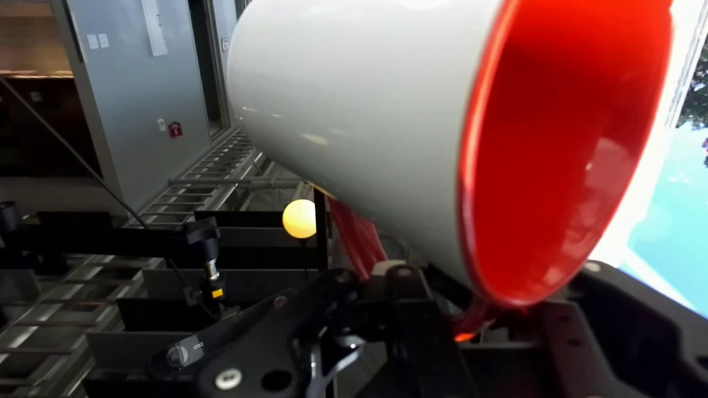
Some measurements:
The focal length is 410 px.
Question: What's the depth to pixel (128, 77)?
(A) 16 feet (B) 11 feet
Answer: (B)

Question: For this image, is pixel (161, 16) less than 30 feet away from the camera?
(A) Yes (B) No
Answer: (A)

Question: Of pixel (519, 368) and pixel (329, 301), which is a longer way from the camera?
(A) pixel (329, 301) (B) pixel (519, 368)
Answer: (A)

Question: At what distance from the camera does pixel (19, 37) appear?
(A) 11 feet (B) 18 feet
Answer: (A)

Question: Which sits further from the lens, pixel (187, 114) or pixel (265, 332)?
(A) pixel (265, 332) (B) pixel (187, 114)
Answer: (B)

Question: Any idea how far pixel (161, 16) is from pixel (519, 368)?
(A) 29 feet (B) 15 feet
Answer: (B)

